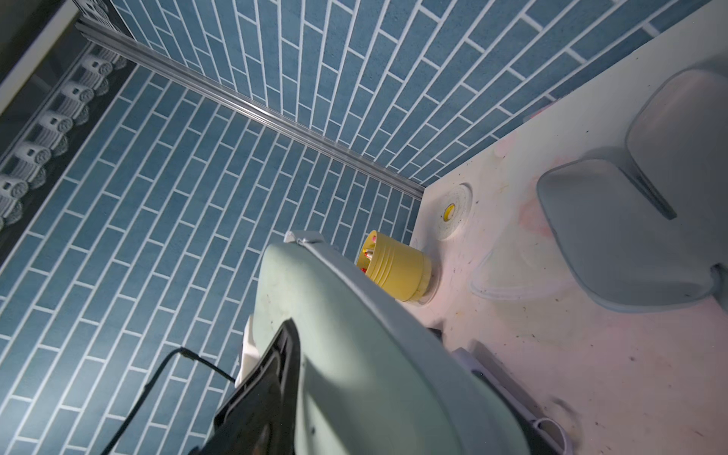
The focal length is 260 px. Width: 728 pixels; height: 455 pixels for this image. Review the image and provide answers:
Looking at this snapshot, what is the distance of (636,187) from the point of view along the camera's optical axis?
259 millimetres

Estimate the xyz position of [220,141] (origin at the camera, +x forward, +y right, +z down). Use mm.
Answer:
(676, -390, -233)

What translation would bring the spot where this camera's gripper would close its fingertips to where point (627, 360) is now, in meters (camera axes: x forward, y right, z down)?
(0.126, 0.225, 0.049)

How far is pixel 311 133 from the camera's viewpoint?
735 millimetres

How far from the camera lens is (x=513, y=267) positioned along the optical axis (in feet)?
1.210

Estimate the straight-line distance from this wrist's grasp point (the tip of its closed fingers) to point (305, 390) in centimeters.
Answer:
2.3

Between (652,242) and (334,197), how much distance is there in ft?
2.102

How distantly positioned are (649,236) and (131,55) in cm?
102.2

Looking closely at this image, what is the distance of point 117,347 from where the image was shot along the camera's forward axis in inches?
21.75

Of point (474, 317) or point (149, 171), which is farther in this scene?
point (149, 171)

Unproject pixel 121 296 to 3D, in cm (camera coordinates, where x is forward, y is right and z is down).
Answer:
(56.7, -54.8, 12.6)

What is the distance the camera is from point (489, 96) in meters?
0.466

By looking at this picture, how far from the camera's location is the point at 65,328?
0.533 m

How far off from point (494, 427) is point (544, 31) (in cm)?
48.0

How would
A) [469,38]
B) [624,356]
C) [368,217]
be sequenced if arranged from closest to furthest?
[624,356]
[469,38]
[368,217]

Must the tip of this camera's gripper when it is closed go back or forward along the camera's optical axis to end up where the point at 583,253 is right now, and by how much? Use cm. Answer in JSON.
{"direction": "forward", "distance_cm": 15.0}

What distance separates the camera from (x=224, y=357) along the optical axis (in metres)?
0.612

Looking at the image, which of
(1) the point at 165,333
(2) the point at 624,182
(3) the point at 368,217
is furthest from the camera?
(3) the point at 368,217

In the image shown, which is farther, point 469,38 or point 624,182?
point 469,38

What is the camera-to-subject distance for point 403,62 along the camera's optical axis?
0.456 m

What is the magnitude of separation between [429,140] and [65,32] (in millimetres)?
869

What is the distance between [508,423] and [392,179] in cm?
76.6

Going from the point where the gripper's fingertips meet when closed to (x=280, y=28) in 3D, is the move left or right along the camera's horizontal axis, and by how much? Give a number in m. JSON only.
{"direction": "left", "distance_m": 0.160}

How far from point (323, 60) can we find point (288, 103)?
0.640ft

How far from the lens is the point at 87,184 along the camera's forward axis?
0.581 m

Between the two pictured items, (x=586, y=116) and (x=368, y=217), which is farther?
(x=368, y=217)

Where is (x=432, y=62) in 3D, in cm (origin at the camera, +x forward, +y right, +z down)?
(44.1, 11.2, -27.9)
